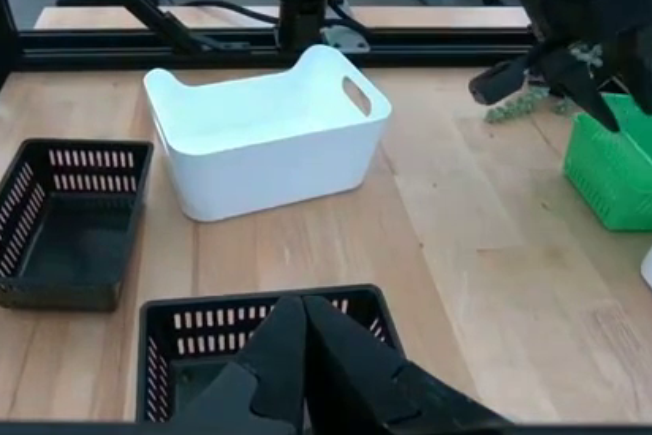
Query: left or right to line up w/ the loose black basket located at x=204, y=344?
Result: Left.
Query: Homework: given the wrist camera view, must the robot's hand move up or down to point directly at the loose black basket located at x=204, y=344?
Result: Down.
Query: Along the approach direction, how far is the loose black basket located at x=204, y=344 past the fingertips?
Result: 19.9 centimetres.
